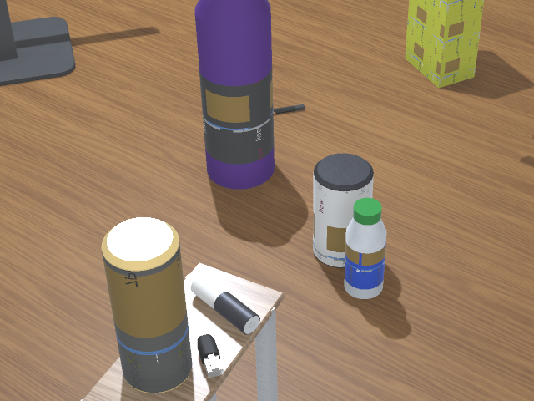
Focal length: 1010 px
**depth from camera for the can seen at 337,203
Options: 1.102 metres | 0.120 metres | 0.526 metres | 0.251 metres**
1.102 metres

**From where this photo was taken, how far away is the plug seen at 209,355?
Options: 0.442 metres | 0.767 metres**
0.767 metres

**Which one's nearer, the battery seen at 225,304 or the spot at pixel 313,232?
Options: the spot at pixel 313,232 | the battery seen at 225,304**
the battery seen at 225,304

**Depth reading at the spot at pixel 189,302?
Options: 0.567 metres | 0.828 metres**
0.828 metres

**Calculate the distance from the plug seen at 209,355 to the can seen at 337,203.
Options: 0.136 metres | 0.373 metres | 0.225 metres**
0.373 metres

